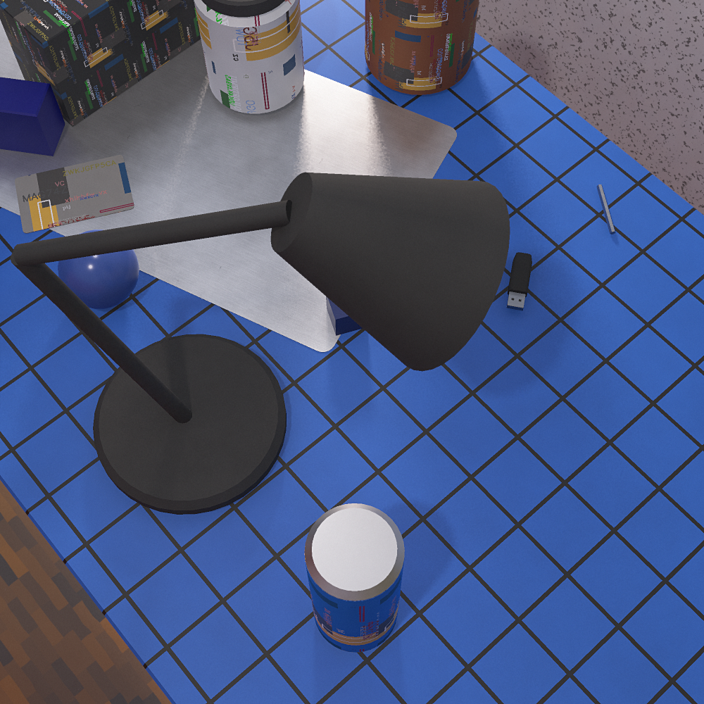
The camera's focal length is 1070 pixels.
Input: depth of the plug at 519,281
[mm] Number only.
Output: 782
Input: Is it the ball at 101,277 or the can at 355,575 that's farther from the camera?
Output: ball
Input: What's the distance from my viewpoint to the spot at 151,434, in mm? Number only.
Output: 721
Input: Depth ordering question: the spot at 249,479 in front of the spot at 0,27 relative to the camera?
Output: Yes
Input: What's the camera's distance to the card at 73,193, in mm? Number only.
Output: 833
